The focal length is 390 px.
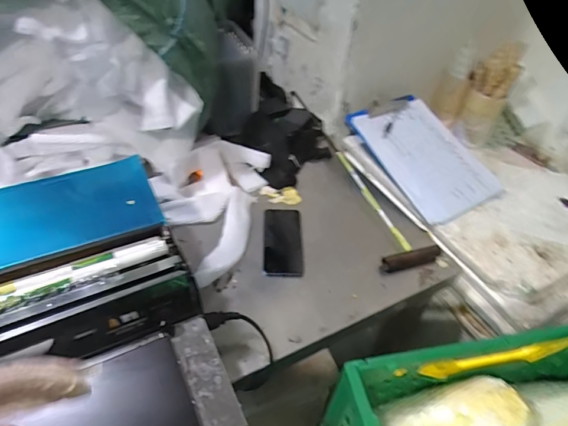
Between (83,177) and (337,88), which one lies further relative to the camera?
(337,88)

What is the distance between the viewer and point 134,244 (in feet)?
1.716

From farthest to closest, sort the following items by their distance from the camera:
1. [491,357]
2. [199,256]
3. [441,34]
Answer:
1. [441,34]
2. [199,256]
3. [491,357]

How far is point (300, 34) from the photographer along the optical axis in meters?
0.982

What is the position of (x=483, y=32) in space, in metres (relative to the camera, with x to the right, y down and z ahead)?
(0.470, -0.424, 0.923)

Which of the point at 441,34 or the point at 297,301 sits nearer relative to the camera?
the point at 297,301

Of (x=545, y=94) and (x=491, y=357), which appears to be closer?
(x=491, y=357)

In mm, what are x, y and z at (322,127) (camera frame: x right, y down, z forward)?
(97, -219, 1003)

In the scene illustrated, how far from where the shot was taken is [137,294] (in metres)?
0.463

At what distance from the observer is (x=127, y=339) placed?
48.6cm

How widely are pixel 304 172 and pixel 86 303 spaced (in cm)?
57.1

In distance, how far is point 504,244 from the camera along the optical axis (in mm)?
763

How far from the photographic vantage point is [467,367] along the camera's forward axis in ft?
1.589

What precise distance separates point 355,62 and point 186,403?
2.516 ft

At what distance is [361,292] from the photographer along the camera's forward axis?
68.4 centimetres

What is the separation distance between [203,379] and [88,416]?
12.6 cm

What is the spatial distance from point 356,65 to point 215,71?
353 mm

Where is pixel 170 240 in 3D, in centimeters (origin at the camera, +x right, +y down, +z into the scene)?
(-15.5, 3.8, 53.6)

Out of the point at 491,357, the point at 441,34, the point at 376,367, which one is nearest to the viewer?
the point at 376,367

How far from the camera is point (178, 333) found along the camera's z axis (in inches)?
19.95

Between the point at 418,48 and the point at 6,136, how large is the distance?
0.901 meters

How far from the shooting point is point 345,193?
33.06 inches

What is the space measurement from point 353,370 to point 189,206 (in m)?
0.475
